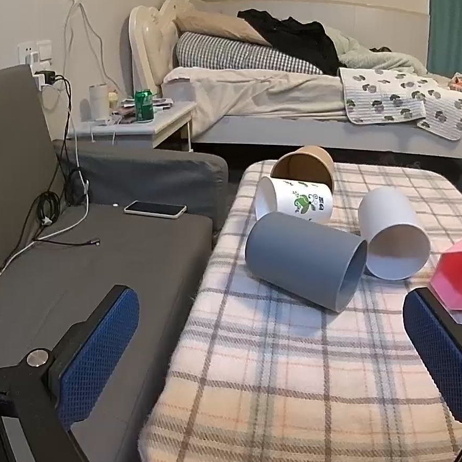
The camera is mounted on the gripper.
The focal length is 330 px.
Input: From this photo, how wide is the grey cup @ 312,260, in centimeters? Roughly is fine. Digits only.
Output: 7
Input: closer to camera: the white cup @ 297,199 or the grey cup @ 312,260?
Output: grey cup
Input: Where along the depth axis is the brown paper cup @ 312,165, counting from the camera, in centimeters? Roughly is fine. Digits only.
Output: 44
